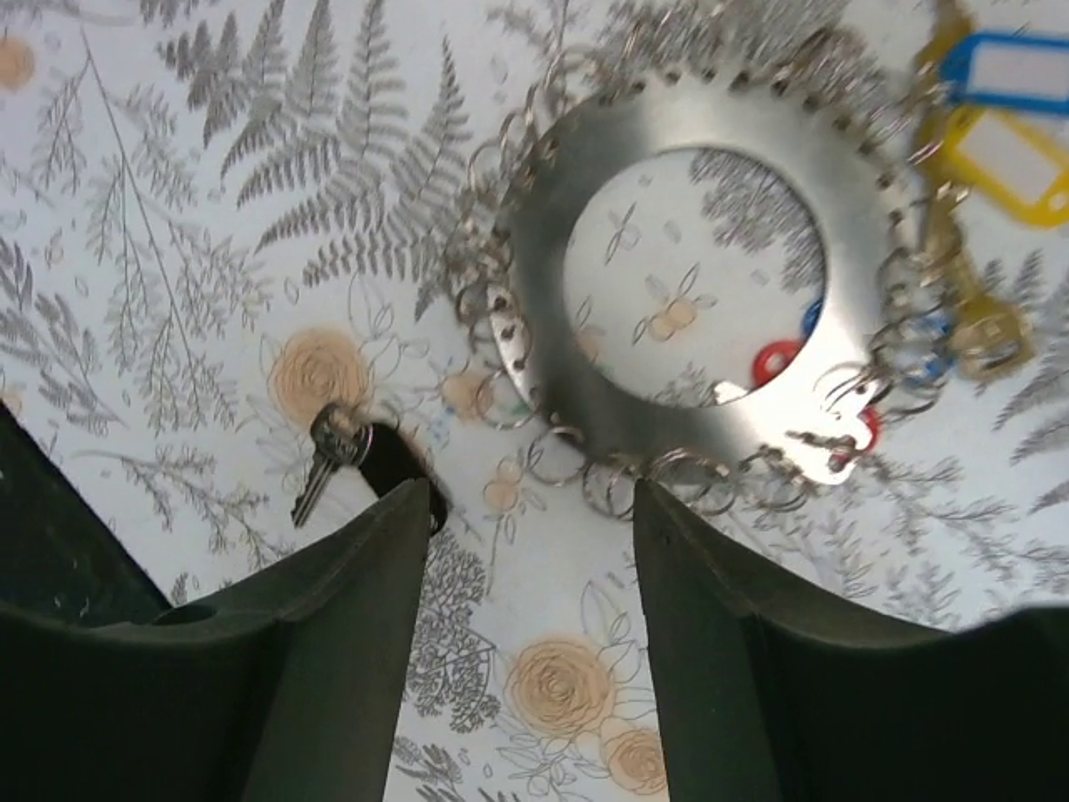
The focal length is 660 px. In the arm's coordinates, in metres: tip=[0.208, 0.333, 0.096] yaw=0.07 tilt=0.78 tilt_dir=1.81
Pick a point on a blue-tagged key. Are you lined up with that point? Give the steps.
Blue-tagged key: at (1008, 71)
Where the gripper would land, going straight down: (573, 437)
Offset right in the image ≈ 0.134 m
Offset up in the image ≈ 0.117 m
Image right, in the arm's axes = (cos(yaw), sin(yaw)) = (cos(0.07), sin(0.07)) = (0.998, 0.070)
Image up, in the arm's axes = (-sin(yaw), cos(yaw)) = (-0.070, 0.998)
Move = offset right * image right + offset up * image up = 0.134 * (0.998, 0.070) + 0.117 * (-0.070, 0.998) = (0.126, 0.126) m
Goal = tip + move = (0.208, 0.333) + (0.126, 0.126) = (0.334, 0.459) m
Length of the move = sqrt(0.126^2 + 0.126^2) = 0.178 m
Lined up (within 0.02 m)? 0.178 >= 0.02, so no
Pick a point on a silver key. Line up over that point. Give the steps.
Silver key: at (343, 430)
Where the gripper would land, going straight down: (573, 437)
Offset right in the image ≈ -0.087 m
Offset up in the image ≈ 0.001 m
Image right, in the arm's axes = (cos(yaw), sin(yaw)) = (cos(0.07), sin(0.07)) = (0.998, 0.070)
Image up, in the arm's axes = (-sin(yaw), cos(yaw)) = (-0.070, 0.998)
Move = offset right * image right + offset up * image up = -0.087 * (0.998, 0.070) + 0.001 * (-0.070, 0.998) = (-0.087, -0.005) m
Goal = tip + move = (0.208, 0.333) + (-0.087, -0.005) = (0.121, 0.328) m
Length of the move = sqrt((-0.087)^2 + (-0.005)^2) = 0.087 m
Lined up before moving (within 0.02 m)? 0.087 >= 0.02, so no
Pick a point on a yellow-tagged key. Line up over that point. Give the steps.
Yellow-tagged key: at (993, 151)
Where the gripper would land, going straight down: (573, 437)
Offset right in the image ≈ 0.132 m
Offset up in the image ≈ 0.093 m
Image right, in the arm's axes = (cos(yaw), sin(yaw)) = (cos(0.07), sin(0.07)) = (0.998, 0.070)
Image up, in the arm's axes = (-sin(yaw), cos(yaw)) = (-0.070, 0.998)
Move = offset right * image right + offset up * image up = 0.132 * (0.998, 0.070) + 0.093 * (-0.070, 0.998) = (0.125, 0.102) m
Goal = tip + move = (0.208, 0.333) + (0.125, 0.102) = (0.333, 0.435) m
Length of the move = sqrt(0.125^2 + 0.102^2) = 0.161 m
Lined up before moving (within 0.02 m)? 0.161 >= 0.02, so no
